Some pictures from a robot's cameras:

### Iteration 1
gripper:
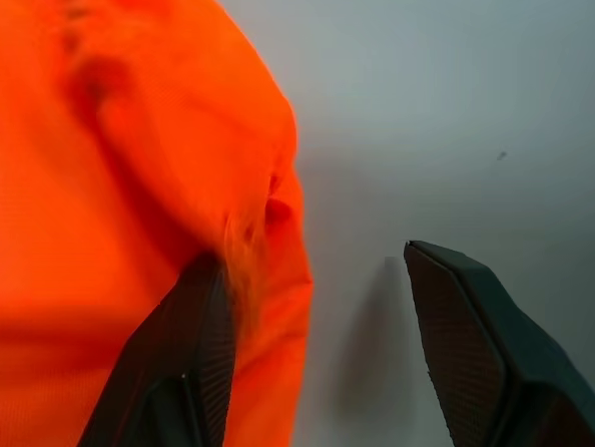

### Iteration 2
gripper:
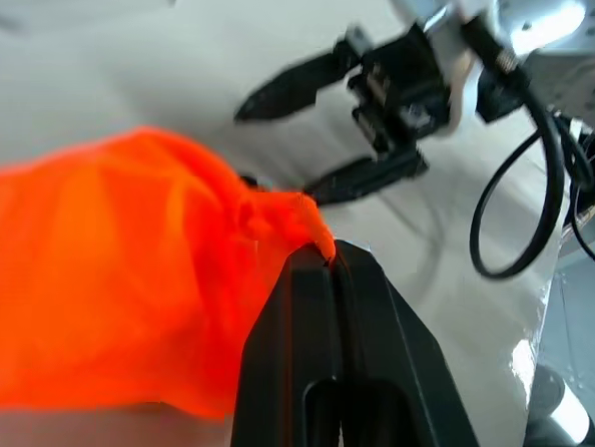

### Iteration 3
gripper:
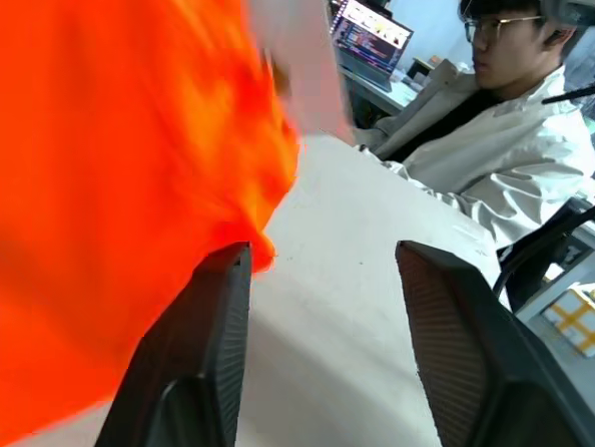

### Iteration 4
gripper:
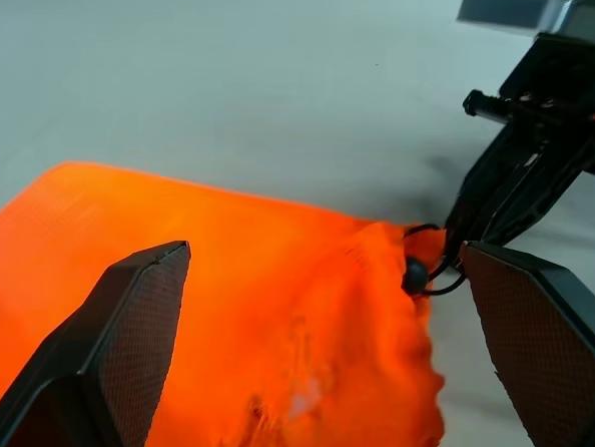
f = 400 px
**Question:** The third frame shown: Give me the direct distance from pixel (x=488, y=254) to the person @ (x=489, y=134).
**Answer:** 36.2 centimetres.

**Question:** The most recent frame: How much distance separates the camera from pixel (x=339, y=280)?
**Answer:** 15.6 centimetres.

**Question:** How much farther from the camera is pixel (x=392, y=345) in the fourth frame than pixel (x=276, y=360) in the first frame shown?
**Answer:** 2.8 centimetres.

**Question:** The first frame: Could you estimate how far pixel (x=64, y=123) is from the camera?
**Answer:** 8.2 centimetres.

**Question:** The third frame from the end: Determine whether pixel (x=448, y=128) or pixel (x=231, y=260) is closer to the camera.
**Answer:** Pixel (x=231, y=260).

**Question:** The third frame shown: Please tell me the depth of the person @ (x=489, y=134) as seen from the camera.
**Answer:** 82.9 centimetres.

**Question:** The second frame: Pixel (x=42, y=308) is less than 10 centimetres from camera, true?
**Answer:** No.

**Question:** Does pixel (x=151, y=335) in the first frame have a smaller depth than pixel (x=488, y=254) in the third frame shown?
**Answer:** Yes.

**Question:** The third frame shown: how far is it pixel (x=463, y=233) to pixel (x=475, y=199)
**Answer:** 22.4 centimetres.

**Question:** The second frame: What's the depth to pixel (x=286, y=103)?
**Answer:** 23.2 centimetres.

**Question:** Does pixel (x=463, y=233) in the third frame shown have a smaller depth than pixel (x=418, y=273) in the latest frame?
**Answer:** No.

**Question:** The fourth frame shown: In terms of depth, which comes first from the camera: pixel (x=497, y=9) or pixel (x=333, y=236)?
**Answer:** Pixel (x=497, y=9).

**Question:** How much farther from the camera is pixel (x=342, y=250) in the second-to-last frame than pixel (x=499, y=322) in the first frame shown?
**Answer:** 30.6 centimetres.

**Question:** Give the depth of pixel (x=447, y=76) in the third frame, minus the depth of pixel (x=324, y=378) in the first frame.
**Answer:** 82.4 centimetres.

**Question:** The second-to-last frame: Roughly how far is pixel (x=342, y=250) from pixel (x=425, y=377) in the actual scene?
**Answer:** 29.0 centimetres.

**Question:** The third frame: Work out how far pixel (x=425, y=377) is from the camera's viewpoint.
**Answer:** 8.3 centimetres.

